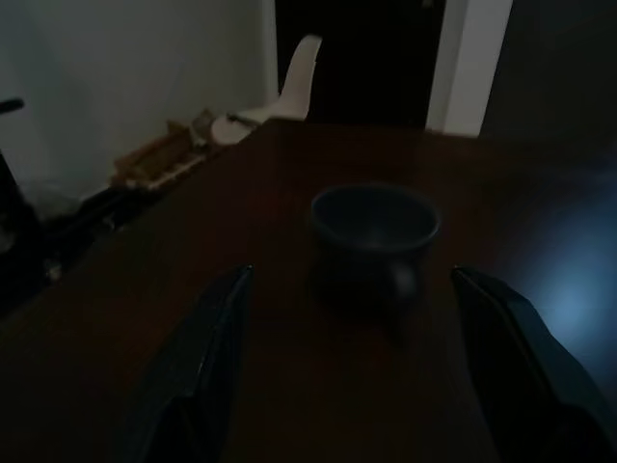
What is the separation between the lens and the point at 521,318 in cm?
7.9

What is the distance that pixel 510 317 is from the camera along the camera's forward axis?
7.9 cm

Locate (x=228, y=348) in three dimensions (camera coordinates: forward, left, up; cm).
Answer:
(7.9, 1.6, -2.5)

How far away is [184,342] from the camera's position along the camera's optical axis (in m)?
0.07

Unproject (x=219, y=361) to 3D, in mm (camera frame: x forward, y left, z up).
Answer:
(73, 17, -26)

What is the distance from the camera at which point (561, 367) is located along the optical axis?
2.72 inches

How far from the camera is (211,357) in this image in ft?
0.23

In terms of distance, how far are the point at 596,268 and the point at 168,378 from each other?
355 millimetres

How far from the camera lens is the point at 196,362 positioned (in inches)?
2.71

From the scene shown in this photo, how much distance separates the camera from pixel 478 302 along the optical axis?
0.09 m

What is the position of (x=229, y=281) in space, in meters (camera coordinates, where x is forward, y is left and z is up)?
(0.094, 0.019, -0.014)

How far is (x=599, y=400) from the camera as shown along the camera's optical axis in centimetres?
6.4

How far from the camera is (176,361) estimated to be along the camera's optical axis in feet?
0.23
